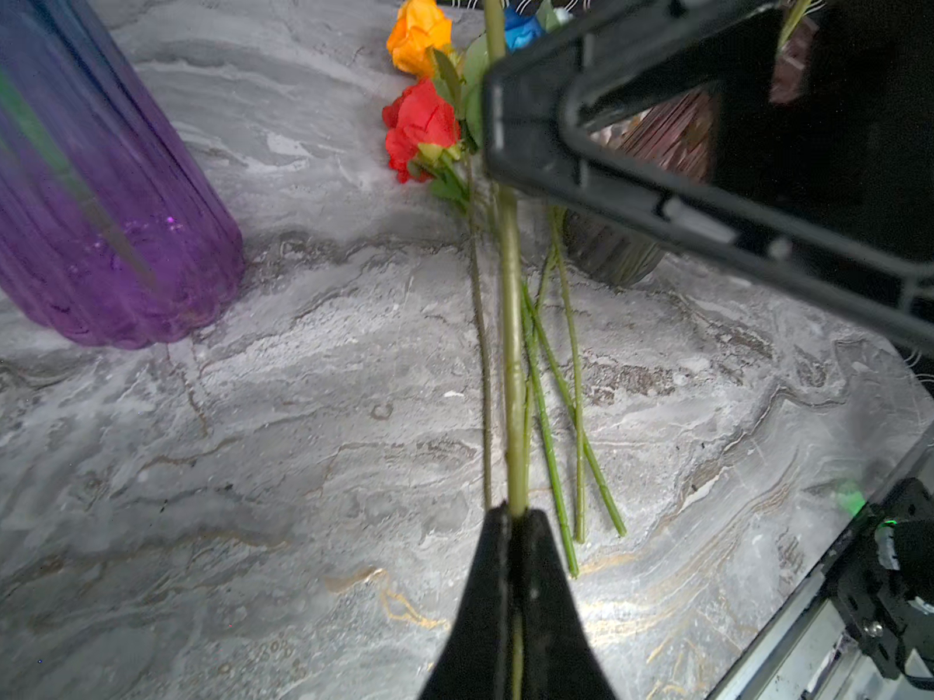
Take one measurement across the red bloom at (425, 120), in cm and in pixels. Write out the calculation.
Physical size ~ 6.7 cm
Edge pixels: (387, 150), (447, 103)
Size in the image = sqrt((447 - 387)**2 + (150 - 103)**2) = 76 px
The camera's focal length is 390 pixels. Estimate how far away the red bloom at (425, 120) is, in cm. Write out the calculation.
Depth = focal length * physical size / size in the image = 390 * 6.7 / 76 = 34.4 cm
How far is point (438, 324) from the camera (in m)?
0.312
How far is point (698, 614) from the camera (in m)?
0.283
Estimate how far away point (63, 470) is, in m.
0.201
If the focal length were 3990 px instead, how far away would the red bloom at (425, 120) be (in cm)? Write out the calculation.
Depth = focal length * physical size / size in the image = 3990 * 6.7 / 76 = 351.8 cm
